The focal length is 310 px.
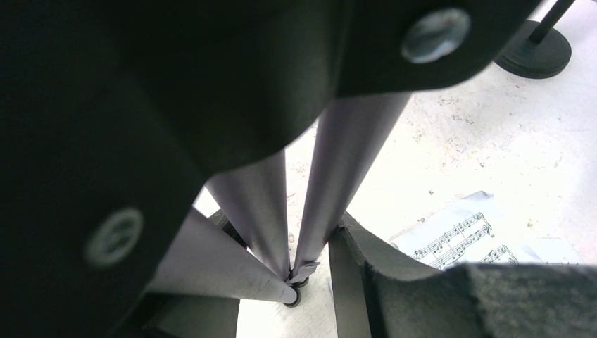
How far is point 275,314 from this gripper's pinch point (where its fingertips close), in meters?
0.192

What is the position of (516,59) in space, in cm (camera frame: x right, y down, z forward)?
(31.1, -16.0, 42.6)

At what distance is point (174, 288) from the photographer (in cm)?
6.1

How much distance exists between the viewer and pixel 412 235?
0.329 m

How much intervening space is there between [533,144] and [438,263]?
20.8 cm

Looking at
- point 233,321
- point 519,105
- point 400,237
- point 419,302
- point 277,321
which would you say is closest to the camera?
point 419,302

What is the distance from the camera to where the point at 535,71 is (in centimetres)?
42.0

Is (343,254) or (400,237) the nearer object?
(343,254)

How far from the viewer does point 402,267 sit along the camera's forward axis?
7.1 cm

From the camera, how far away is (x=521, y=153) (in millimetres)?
372

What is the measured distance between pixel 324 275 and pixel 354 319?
0.815 ft

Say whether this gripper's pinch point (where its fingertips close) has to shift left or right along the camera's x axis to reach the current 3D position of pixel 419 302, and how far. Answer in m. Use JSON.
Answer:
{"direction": "right", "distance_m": 0.022}

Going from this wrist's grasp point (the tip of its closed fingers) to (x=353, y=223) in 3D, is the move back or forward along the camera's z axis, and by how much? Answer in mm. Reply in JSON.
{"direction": "back", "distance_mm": 40}

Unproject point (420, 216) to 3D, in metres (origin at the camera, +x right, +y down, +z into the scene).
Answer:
(0.138, 0.049, 0.339)

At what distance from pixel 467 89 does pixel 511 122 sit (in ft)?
0.233

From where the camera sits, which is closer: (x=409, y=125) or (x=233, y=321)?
(x=233, y=321)

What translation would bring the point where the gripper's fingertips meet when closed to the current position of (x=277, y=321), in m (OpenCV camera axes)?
(-0.014, 0.127, 0.145)

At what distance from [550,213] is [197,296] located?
1.329 feet

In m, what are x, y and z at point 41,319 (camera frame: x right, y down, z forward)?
(-0.030, 0.017, 0.035)

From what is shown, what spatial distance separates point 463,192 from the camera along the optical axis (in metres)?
0.351

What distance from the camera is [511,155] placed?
372 mm

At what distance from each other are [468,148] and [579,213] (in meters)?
0.132

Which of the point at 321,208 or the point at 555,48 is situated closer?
the point at 321,208

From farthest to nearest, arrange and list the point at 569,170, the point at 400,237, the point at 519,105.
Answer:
the point at 519,105, the point at 569,170, the point at 400,237

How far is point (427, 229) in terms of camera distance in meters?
0.331

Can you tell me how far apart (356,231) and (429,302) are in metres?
0.063

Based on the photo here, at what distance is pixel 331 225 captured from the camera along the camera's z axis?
0.104 meters
